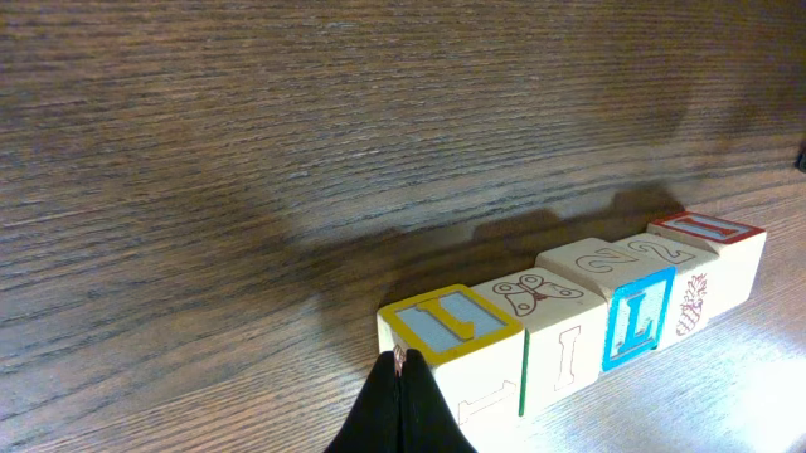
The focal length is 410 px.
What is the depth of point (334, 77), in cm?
9.4
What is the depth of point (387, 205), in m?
0.110
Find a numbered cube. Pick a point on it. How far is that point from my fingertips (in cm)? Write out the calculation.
Where the fingertips would meet: pixel (399, 372), depth ≈ 9.5 cm
Numbered cube: pixel (627, 277), depth ≈ 12.3 cm
Ahead = object depth − fingertip depth = 12.3 − 9.5 = 2.8 cm
Right of the fingertips ≈ 6.9 cm
Down from the fingertips ≈ -1.9 cm
Distance = √(ahead² + right² + down²) = √(2.8² + 6.9² + (-1.9)²) = 7.7 cm
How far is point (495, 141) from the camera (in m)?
0.120
